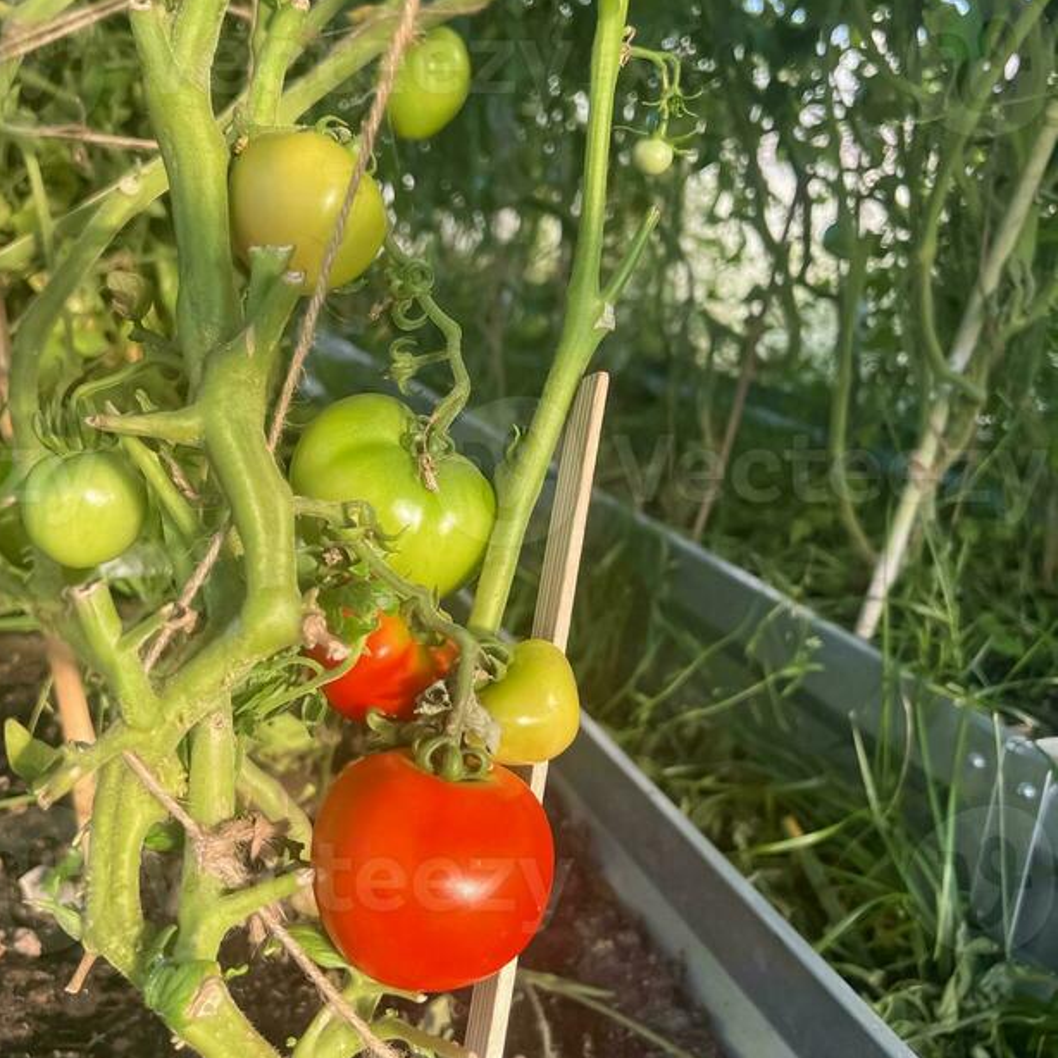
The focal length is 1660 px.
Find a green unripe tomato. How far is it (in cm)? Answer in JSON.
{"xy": [398, 488], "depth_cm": 54.0}
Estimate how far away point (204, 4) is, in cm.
50.5
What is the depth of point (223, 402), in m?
0.479
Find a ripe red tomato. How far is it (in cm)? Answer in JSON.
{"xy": [429, 871], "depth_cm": 50.3}
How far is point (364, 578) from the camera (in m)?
0.518
